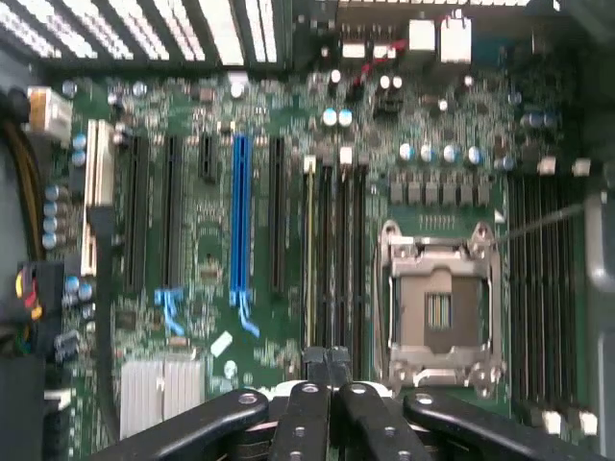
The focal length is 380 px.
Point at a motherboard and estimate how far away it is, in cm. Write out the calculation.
Position in the image: (325, 208)
Opposite edges: (65, 269), (541, 240)
Span in pixels = √((541 − 65)² + (269 − 240)²) = 477 px
Real span ≈ 28.1 cm
Depth = focal length × real span ÷ span in pixels = 380 × 28.1 ÷ 477 = 22.4 cm
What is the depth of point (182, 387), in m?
0.21
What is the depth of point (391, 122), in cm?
23.1
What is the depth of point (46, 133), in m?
0.21
